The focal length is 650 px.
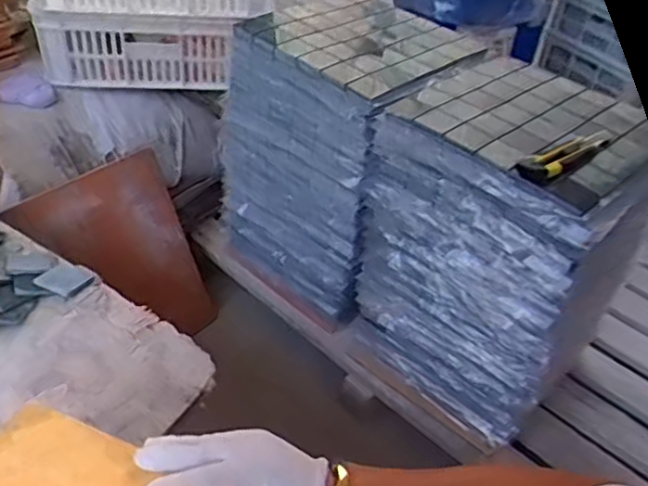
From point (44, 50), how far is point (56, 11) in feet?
0.30

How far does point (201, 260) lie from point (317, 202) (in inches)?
15.64

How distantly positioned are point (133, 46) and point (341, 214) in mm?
532

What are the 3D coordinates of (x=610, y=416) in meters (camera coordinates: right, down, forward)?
(0.509, 0.309, 1.151)

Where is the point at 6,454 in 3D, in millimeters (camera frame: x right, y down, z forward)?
(-230, 154, 469)

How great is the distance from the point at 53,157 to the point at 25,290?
1.686 ft

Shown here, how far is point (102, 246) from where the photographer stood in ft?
3.97

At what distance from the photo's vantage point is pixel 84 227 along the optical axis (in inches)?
46.23

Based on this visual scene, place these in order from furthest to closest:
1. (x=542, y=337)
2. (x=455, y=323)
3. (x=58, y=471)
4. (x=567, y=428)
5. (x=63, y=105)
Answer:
(x=63, y=105) > (x=567, y=428) > (x=455, y=323) > (x=542, y=337) > (x=58, y=471)

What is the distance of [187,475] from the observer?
17.81 inches

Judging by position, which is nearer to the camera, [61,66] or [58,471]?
[58,471]

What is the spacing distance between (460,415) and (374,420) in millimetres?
167

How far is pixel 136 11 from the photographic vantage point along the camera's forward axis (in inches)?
47.22

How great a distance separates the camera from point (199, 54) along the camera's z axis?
52.83 inches

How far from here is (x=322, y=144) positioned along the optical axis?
45.95 inches

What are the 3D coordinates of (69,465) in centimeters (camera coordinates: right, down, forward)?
(-18.3, 16.0, 46.5)

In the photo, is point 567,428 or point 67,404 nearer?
point 67,404

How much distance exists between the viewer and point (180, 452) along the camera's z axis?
470mm

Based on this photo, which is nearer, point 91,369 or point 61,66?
point 91,369

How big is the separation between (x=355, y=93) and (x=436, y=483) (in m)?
0.74

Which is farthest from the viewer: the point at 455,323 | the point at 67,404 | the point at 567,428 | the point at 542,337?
the point at 567,428

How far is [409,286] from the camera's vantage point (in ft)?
3.59

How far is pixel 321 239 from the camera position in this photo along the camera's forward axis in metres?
1.26
